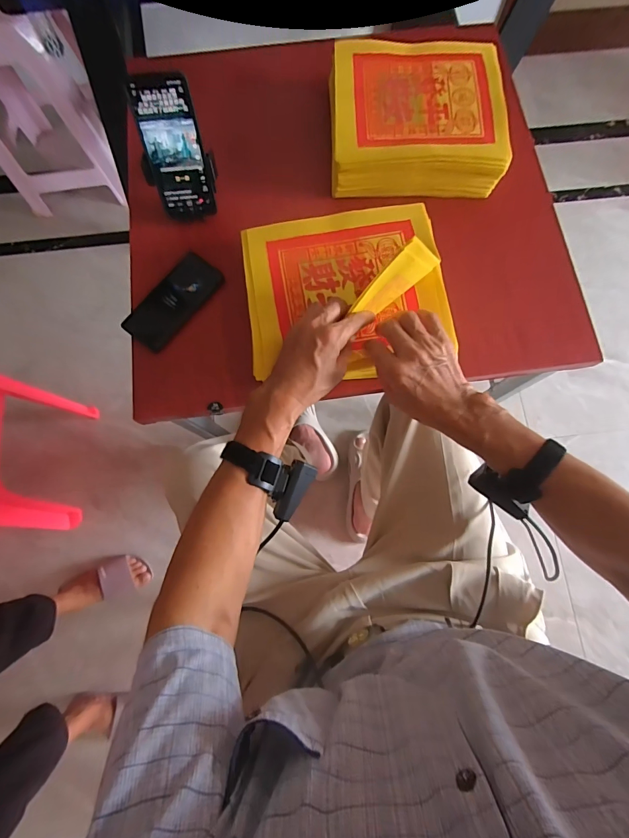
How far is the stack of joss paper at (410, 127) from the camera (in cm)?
59.4
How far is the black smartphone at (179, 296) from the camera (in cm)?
56.9
